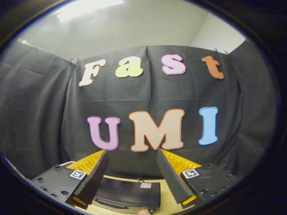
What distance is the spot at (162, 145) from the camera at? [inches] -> 23.0
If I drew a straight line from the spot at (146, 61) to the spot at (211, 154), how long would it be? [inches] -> 38.1
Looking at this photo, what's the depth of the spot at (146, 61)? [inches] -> 27.5
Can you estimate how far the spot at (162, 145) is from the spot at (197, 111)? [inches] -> 13.7
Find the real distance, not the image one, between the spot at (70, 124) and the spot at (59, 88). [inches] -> 17.2
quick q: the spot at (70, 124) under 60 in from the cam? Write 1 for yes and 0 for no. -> 1
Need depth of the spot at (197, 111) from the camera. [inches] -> 23.3
